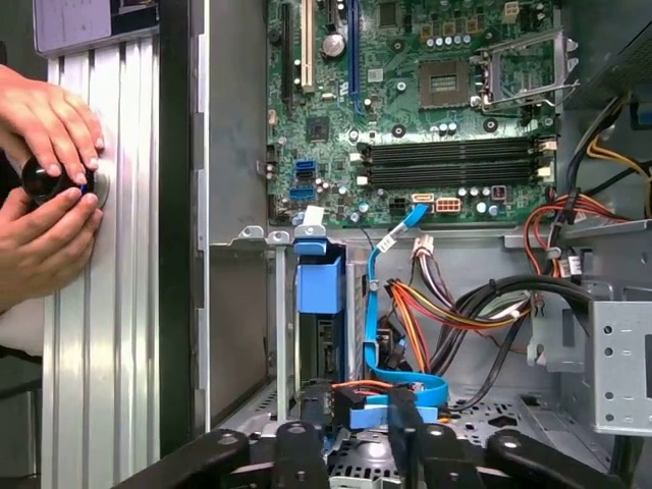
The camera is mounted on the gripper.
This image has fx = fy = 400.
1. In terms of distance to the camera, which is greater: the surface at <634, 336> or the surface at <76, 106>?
The surface at <76, 106>
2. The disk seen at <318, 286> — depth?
22.0 centimetres
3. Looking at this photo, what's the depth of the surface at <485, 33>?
33.6 centimetres
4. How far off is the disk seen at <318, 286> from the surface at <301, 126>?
20.3 centimetres
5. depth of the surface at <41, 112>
38.8 centimetres
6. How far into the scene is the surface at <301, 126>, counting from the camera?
37.1 centimetres
